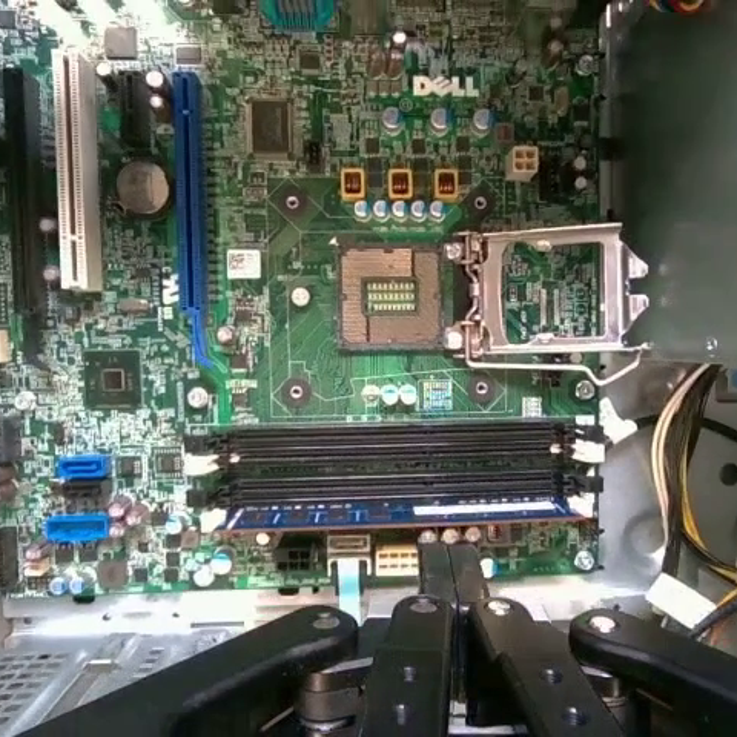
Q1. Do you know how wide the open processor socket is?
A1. 1.5 in

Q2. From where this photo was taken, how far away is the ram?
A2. 9.2 in

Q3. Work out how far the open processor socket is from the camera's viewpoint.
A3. 9.5 in

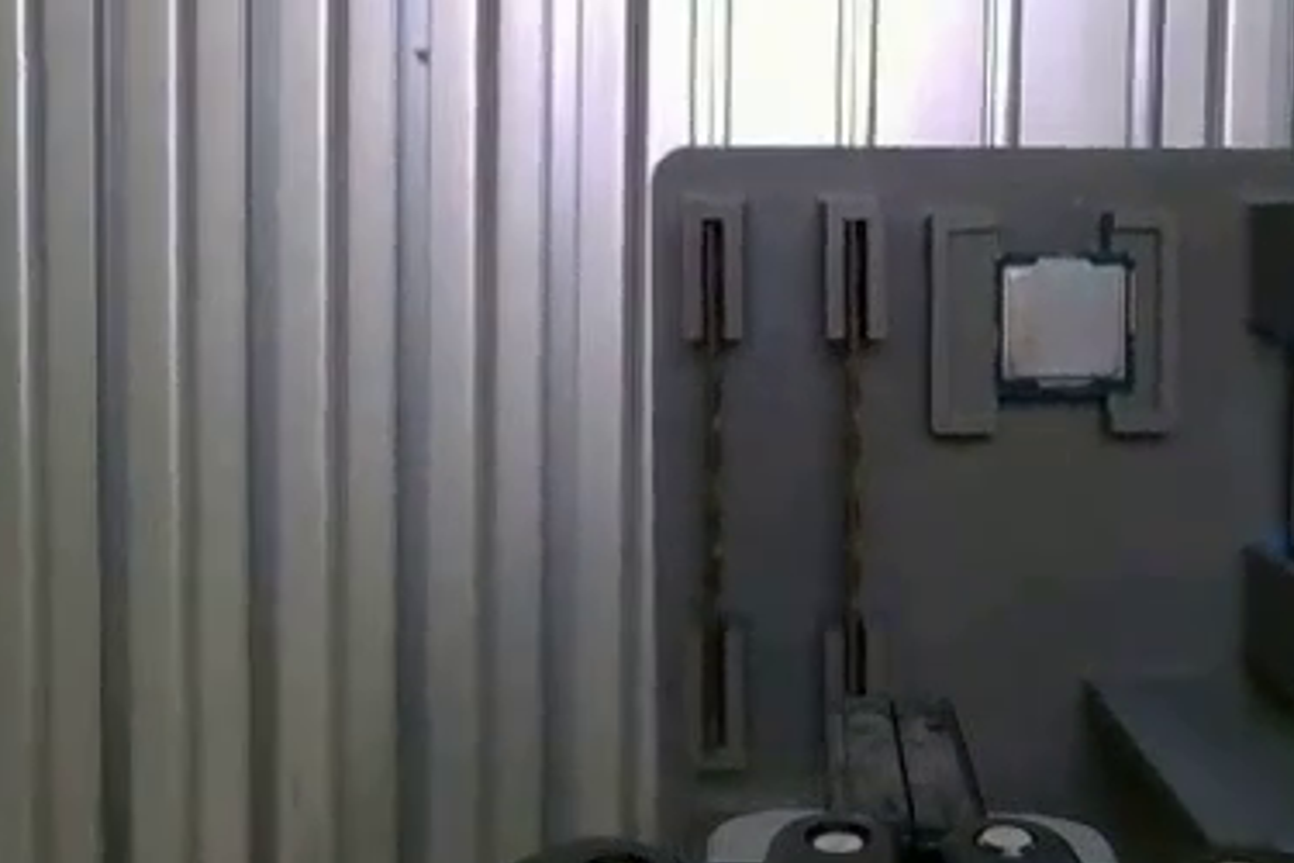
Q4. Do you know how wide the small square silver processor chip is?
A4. 1.3 in

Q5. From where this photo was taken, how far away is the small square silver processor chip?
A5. 13.9 in

